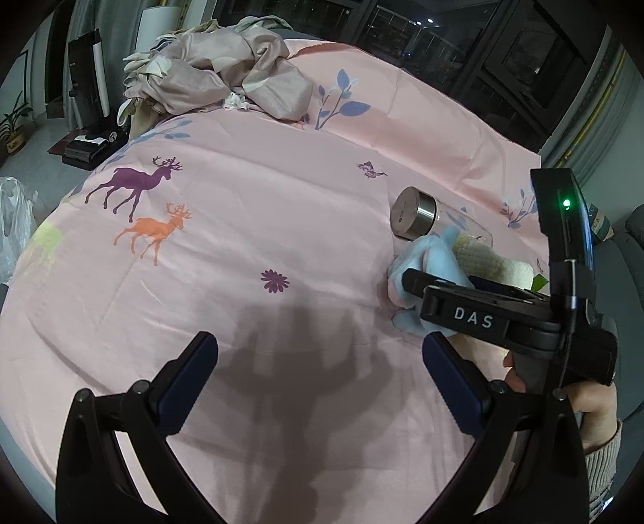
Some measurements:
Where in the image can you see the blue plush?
(431, 258)
